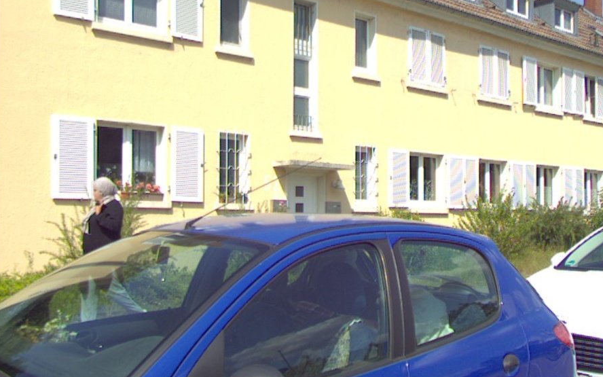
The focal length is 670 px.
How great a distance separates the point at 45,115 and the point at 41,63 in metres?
0.80

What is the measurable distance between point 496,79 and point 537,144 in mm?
2531

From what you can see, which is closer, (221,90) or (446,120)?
(221,90)

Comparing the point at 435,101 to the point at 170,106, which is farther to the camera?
the point at 435,101

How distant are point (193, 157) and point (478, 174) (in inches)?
334

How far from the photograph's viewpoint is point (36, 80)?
10.8 meters

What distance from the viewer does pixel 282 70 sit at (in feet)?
45.6

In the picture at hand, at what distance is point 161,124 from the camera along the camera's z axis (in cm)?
1218

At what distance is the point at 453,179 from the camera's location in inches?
673

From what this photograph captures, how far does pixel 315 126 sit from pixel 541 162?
846cm

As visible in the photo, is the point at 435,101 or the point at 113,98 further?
the point at 435,101

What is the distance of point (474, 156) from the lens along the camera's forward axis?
697 inches

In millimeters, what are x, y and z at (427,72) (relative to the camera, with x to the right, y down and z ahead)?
(3073, -2724, 16643)

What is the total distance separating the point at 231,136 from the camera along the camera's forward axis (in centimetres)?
1327

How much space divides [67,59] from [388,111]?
7526mm

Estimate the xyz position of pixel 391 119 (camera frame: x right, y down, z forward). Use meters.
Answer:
(2.10, -1.53, 15.88)

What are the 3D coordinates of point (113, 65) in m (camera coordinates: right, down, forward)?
(-3.25, -2.04, 11.65)

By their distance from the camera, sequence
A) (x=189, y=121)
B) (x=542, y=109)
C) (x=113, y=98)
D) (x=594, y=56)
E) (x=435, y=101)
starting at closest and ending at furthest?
(x=113, y=98)
(x=189, y=121)
(x=435, y=101)
(x=542, y=109)
(x=594, y=56)

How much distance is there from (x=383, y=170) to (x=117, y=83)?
6594mm

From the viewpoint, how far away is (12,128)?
34.6 feet

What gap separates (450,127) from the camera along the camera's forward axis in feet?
56.5

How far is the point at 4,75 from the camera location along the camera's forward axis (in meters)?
10.5

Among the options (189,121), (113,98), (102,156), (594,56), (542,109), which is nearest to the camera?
(113,98)
